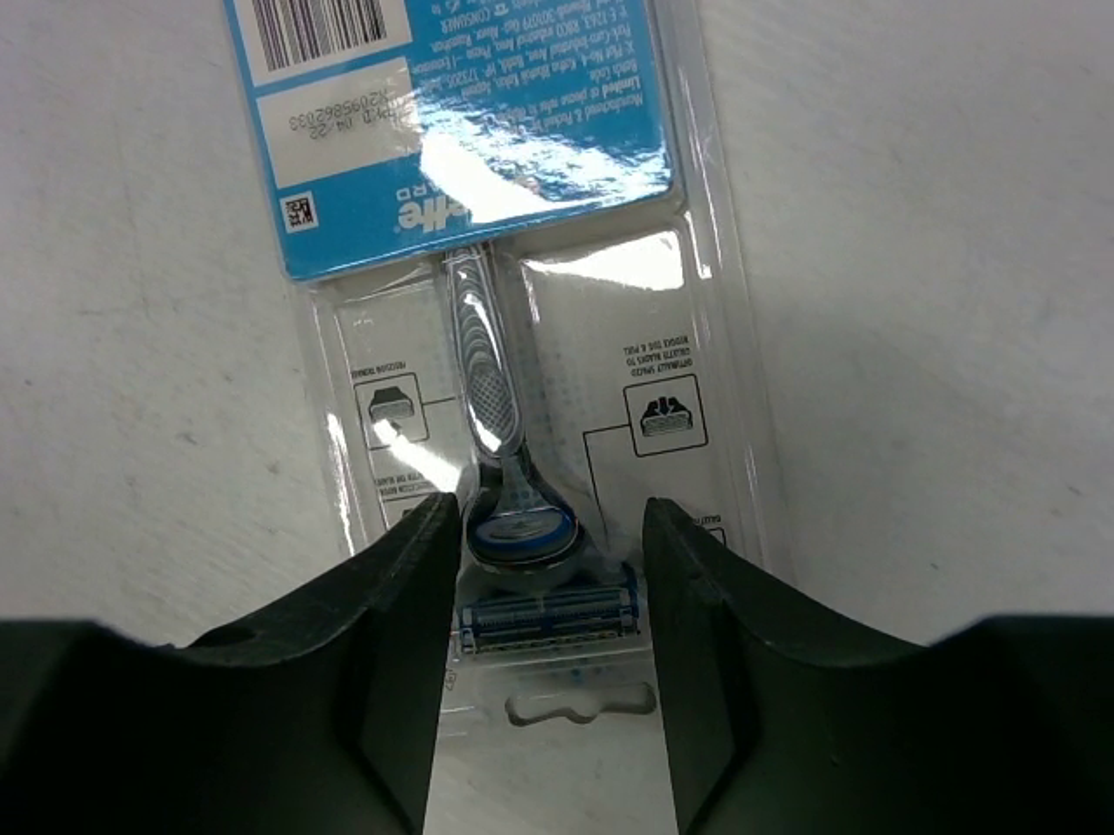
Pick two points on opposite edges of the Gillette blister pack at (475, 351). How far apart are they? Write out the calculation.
Actual size ≈ 10.4 cm
Edge pixels: (309, 381), (748, 302)
Apparent size = √((748 - 309)² + (381 - 302)²) = 446 px
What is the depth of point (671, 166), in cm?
12.2
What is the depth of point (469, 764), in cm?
17.3
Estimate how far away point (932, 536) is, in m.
0.152
